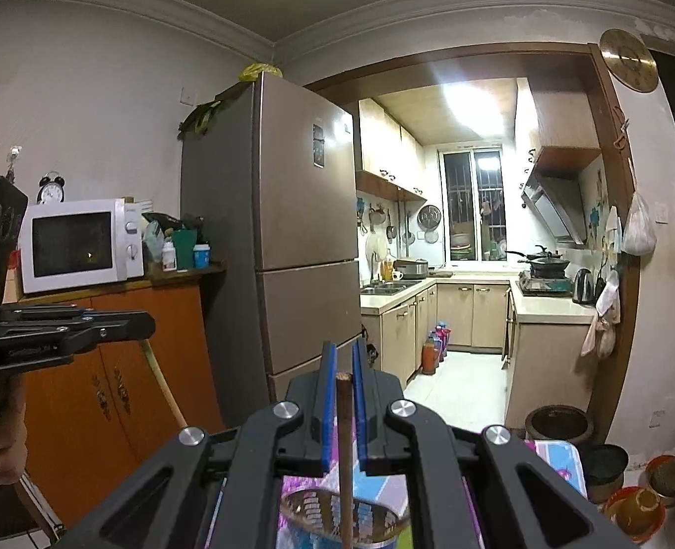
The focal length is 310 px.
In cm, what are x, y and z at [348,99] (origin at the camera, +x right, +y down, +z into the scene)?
(6.5, -109.4, 167.7)

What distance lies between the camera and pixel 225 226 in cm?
104.1

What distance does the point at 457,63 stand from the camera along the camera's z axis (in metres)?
1.170

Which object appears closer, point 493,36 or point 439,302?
point 493,36

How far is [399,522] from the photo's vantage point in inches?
9.37

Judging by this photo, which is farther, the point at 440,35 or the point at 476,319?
the point at 476,319

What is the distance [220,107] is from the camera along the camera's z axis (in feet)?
3.391

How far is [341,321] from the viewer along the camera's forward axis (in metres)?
1.275

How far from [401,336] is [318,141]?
1514 millimetres

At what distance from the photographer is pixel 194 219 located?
104.5 centimetres

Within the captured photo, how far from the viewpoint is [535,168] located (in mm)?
1611

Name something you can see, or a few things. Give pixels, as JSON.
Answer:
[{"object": "perforated holder", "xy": [314, 519]}, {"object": "microwave", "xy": [78, 244]}]

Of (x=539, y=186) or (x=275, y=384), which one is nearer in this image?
(x=275, y=384)

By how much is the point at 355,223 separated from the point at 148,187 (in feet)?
3.184

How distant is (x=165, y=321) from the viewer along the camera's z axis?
2.908ft

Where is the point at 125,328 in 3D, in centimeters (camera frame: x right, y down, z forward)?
(-13.6, 3.4, 15.8)

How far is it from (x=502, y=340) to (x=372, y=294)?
1555mm

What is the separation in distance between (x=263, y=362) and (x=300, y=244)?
42.7cm
